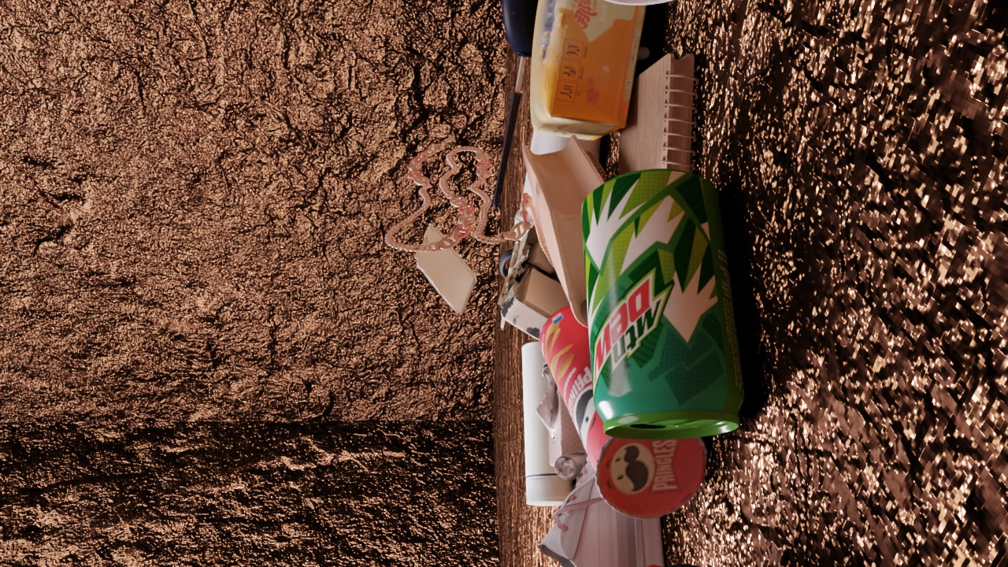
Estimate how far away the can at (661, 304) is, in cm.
42.2
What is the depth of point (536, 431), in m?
1.00
